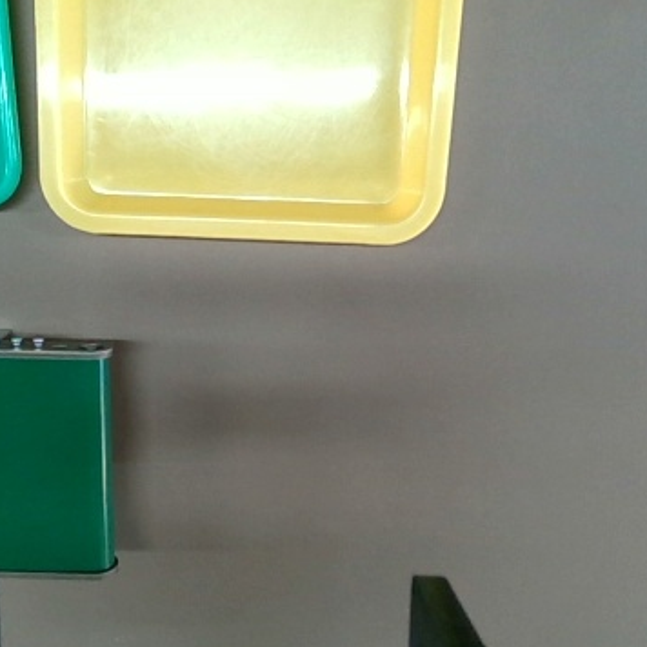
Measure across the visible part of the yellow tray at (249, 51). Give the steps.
Real span ≈ 26.3 cm
Edge pixels: (39, 69), (455, 69)
Apparent span = 455 − 39 = 416 px
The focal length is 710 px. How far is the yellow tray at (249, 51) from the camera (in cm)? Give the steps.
Depth = focal length × real span / apparent span = 710 × 26.3 / 416 = 44.9 cm
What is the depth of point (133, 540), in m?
0.55
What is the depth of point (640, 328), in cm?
50.8
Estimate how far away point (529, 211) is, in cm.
48.9
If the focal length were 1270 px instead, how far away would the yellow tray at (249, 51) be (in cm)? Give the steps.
Depth = focal length × real span / apparent span = 1270 × 26.3 / 416 = 80.3 cm
